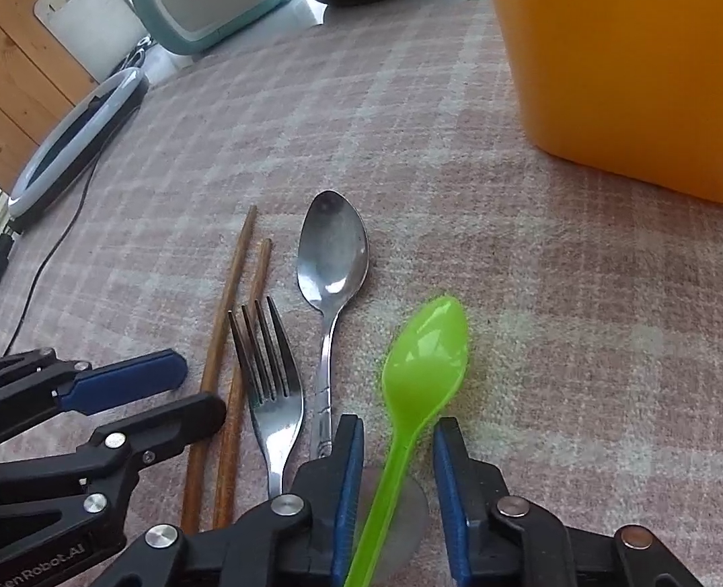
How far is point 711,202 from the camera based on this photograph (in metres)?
0.121

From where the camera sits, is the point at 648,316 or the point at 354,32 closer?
the point at 648,316

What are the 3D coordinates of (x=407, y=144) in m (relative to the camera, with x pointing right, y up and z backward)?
(0.022, 0.072, -0.191)

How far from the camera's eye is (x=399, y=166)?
7.33 inches

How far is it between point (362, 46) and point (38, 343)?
1.093ft

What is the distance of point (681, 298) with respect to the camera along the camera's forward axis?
0.112 meters

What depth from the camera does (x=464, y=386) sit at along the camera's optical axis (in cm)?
12.8

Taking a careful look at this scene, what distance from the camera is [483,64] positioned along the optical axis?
0.206m

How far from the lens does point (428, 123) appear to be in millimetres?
195

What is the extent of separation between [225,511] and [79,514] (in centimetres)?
6.8

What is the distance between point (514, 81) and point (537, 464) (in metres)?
0.144

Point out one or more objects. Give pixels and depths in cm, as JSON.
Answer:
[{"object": "orange plastic bucket", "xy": [664, 12], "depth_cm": 7.0}, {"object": "lime-green plastic spoon", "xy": [422, 362], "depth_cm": 11.7}]

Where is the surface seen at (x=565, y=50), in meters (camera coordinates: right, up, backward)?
(0.064, 0.080, -0.105)

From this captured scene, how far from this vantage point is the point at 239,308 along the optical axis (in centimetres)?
17.8

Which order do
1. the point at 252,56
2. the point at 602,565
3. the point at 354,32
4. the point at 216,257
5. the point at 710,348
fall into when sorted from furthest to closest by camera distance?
the point at 252,56 → the point at 354,32 → the point at 216,257 → the point at 710,348 → the point at 602,565

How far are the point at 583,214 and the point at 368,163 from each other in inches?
4.04

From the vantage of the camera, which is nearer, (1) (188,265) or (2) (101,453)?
(2) (101,453)

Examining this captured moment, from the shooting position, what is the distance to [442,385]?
0.371 feet
